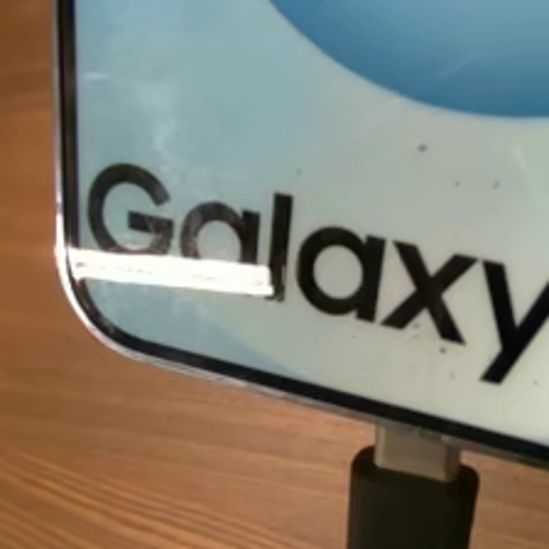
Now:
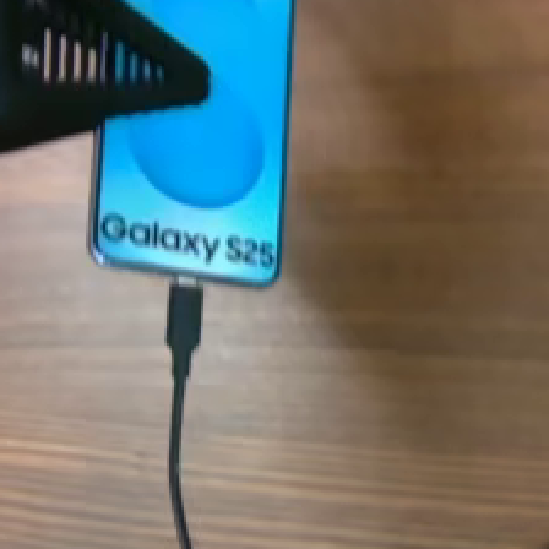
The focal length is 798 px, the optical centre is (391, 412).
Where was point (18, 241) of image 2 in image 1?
hidden
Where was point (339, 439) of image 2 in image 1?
out of view
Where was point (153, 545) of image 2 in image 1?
out of view
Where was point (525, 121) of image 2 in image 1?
out of view
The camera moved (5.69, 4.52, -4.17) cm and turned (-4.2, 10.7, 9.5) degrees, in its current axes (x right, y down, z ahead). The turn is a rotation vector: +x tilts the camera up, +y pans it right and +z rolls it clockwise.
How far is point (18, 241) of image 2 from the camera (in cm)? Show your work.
Match in image 1: hidden, so can't triangulate
Depth ≈ 45.1 cm
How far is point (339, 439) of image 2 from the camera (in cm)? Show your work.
Match in image 1: out of view, so can't triangulate
Depth ≈ 39.7 cm
